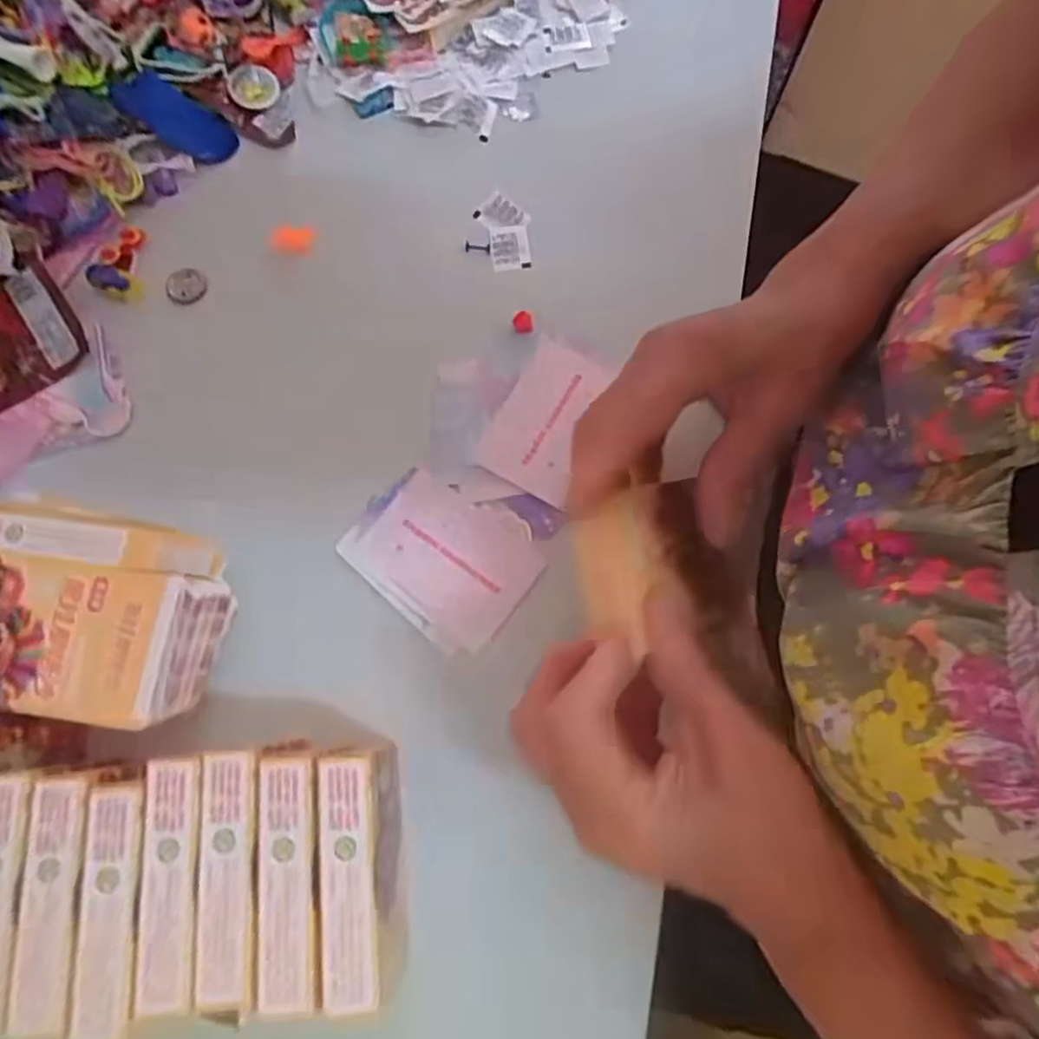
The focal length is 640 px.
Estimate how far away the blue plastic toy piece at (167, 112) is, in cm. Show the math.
Edges: (116, 82), (231, 157)
True size ≈ 8.8 cm
Size in the image = √((231 − 116)² + (157 − 82)²) = 137 px
Distance = focal length × true size ÷ size in the image = 640 × 8.8 ÷ 137 = 41.1 cm
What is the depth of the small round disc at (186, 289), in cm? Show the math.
Edges: (164, 287), (208, 287)
True size ≈ 2.7 cm
Size in the image = 208 − 164 = 44 px
Distance = focal length × true size ÷ size in the image = 640 × 2.7 ÷ 44 = 39.3 cm
